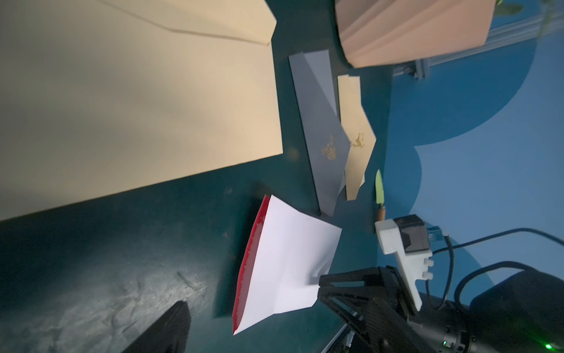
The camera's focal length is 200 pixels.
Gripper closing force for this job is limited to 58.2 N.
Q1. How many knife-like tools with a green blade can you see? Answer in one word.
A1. One

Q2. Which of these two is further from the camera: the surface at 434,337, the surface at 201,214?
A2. surface at 434,337

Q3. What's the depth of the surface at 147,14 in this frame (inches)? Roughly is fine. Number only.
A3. 5

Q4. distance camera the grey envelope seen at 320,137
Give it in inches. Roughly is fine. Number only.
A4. 10

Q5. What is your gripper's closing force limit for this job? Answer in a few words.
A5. 58.2 N

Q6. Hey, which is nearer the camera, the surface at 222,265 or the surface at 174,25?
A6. surface at 174,25

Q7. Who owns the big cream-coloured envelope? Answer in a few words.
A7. Can't tell from the photo.

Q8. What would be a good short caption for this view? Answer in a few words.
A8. Assorted envelopes on a dark table

